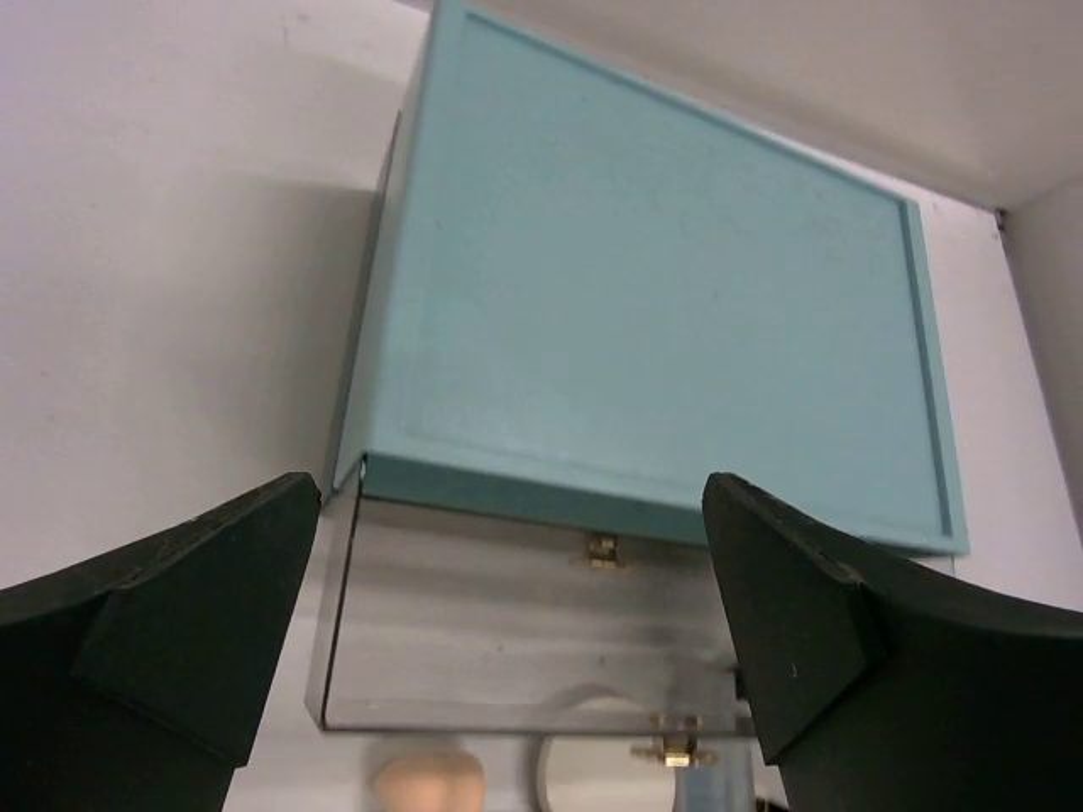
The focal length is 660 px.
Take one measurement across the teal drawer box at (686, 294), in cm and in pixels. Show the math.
Physical size ≈ 24.3 cm
Edge pixels: (646, 535), (717, 114)
Size in pixels = √((717 − 646)² + (535 − 114)²) = 427 px
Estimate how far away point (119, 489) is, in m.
0.346
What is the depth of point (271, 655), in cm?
12.1
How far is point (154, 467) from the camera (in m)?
0.356
